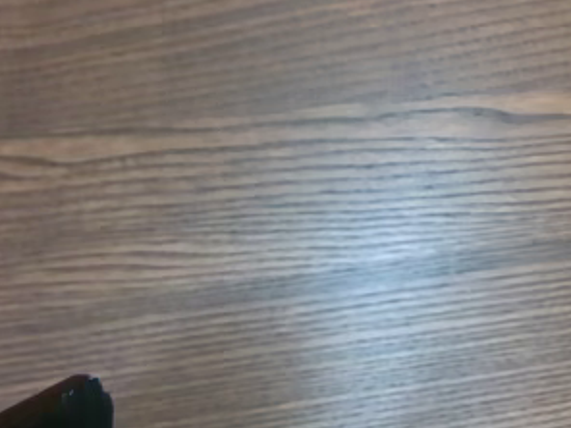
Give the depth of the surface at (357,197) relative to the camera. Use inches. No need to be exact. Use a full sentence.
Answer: The surface at (357,197) appears at a camera distance of 11 inches.
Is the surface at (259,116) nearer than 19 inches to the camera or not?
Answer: Yep
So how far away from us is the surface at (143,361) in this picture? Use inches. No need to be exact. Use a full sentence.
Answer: The picture puts the surface at (143,361) at a depth of 10 inches.
